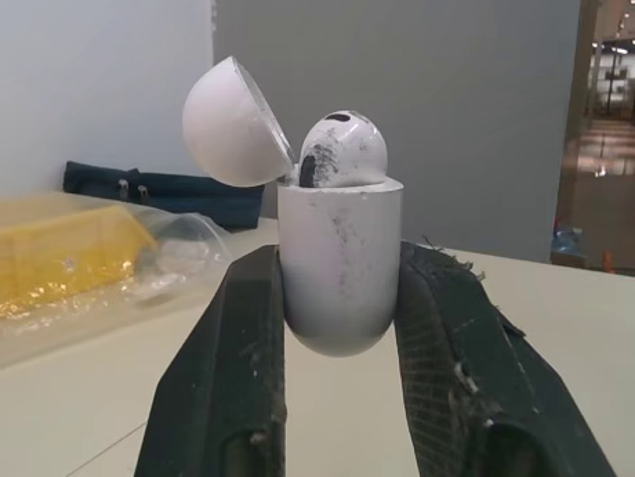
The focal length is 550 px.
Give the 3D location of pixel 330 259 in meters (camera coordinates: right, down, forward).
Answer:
(0.002, 0.003, 0.083)

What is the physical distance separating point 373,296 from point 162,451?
0.04m

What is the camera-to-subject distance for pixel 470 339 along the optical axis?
0.07 m

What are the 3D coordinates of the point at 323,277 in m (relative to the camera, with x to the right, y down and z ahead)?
(0.001, 0.006, 0.084)

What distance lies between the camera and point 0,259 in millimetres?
446

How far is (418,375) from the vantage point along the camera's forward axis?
7.6cm

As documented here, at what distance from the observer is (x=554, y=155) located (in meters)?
0.80

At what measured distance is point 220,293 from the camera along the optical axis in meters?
0.08

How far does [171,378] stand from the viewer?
0.07m

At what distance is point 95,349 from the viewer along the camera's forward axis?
1.317 ft

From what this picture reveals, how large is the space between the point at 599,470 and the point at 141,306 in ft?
1.51

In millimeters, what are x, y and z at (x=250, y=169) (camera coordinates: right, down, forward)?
(-11, -11, 88)

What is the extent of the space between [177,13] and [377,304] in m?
0.86

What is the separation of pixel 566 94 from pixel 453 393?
831 millimetres

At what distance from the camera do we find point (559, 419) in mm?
62

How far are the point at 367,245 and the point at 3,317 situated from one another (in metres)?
0.44

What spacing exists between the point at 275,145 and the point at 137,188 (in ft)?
2.19

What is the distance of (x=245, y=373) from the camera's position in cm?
6.5
